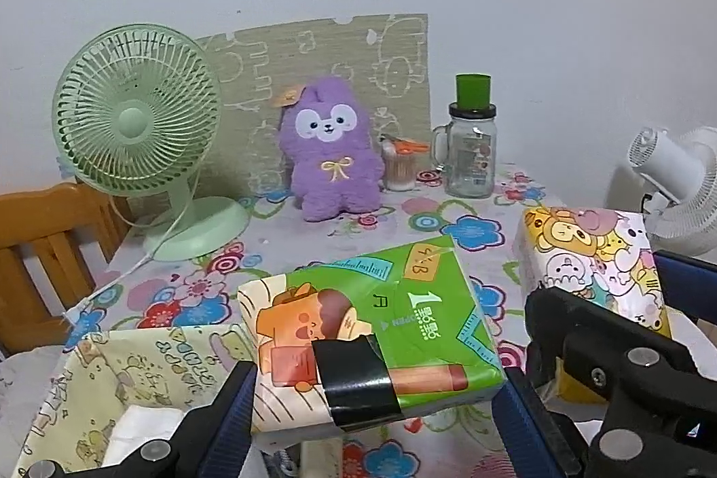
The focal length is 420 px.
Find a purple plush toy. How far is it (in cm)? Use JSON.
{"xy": [324, 136], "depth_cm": 58.1}
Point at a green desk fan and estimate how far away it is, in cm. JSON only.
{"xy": [135, 111], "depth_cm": 38.7}
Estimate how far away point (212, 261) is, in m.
0.535
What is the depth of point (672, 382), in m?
0.061
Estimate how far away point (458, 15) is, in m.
0.616
